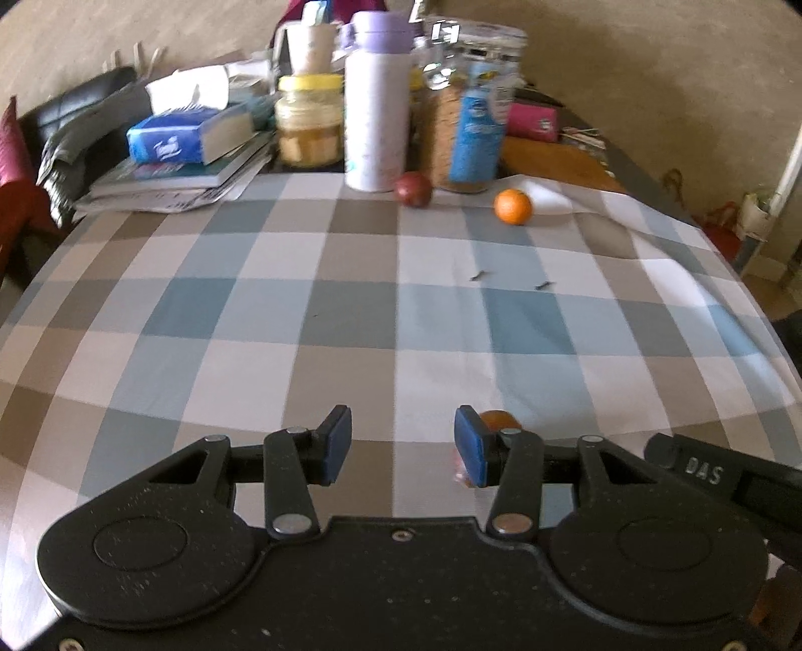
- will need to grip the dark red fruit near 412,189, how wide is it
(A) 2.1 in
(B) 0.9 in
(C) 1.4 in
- C
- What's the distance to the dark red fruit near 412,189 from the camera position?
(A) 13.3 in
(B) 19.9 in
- A
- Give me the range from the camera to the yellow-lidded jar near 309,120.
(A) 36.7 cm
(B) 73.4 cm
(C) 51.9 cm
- A
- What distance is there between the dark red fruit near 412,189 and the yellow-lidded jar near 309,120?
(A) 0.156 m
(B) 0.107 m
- A
